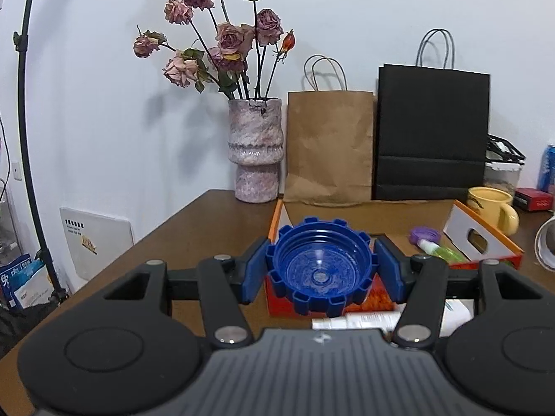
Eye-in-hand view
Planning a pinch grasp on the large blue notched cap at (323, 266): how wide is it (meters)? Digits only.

0.047

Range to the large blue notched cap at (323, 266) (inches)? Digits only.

5.5

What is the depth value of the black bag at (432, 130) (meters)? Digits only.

0.637

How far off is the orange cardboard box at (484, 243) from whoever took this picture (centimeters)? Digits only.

43.2

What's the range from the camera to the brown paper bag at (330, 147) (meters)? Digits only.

0.706

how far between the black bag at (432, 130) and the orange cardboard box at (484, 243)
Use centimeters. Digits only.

28.5

